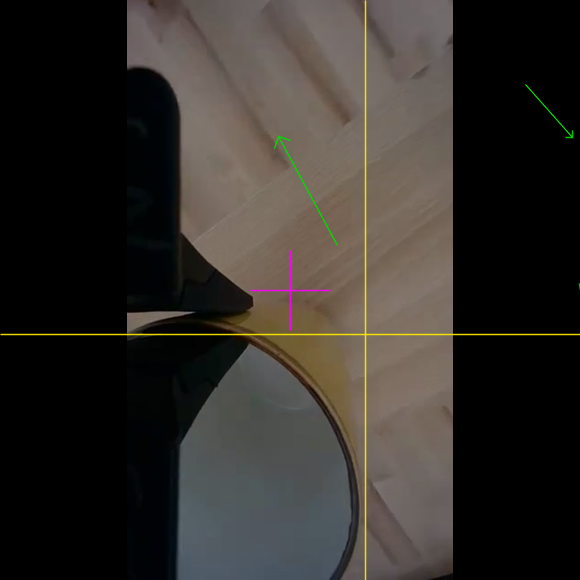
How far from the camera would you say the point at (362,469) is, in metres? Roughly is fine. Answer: 0.39
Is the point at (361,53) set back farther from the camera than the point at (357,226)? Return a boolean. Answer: True
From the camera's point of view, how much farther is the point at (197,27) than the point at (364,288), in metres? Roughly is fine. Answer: 0.13
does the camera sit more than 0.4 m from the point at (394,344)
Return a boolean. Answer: False
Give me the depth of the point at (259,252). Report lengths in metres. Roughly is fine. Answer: 0.20
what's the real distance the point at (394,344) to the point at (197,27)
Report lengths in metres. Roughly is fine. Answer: 0.39
